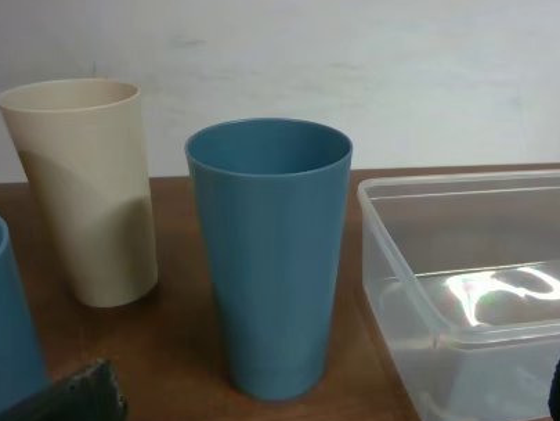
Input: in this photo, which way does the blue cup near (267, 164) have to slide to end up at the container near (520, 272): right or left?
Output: Right.
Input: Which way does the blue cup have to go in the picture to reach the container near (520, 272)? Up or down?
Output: Down.
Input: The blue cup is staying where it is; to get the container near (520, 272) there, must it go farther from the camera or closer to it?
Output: Closer.
